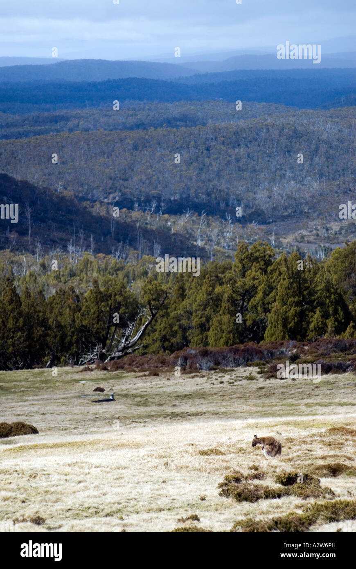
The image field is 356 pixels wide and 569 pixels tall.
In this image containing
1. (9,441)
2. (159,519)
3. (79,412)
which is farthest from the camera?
(79,412)

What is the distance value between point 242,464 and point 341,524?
4.24m

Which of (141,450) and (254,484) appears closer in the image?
(254,484)

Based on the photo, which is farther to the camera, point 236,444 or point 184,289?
point 184,289

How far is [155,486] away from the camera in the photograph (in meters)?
13.0

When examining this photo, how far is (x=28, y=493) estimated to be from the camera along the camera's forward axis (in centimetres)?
1261

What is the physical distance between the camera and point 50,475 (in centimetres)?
1409

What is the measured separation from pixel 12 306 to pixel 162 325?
13.1 metres

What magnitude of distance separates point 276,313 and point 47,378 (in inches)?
728

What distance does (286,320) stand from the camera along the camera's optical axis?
48.6 m

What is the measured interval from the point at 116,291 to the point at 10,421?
30687 mm

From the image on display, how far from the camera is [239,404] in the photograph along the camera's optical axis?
29.5 m

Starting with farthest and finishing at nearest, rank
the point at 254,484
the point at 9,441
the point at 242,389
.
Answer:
the point at 242,389
the point at 9,441
the point at 254,484

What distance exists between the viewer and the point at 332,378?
33.4m

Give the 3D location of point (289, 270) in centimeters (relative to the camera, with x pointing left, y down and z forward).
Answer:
(-896, -110, 4981)

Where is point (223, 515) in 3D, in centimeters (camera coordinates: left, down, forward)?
(-82, 415, 1119)

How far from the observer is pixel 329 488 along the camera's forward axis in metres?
12.3

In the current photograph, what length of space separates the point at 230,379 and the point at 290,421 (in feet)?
46.8

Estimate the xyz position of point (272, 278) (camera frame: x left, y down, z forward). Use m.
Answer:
(-7.92, -0.50, 52.22)

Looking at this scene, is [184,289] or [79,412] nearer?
[79,412]

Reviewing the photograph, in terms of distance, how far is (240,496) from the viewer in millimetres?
12047

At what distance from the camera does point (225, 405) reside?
2941 centimetres

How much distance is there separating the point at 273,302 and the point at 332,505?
3997cm
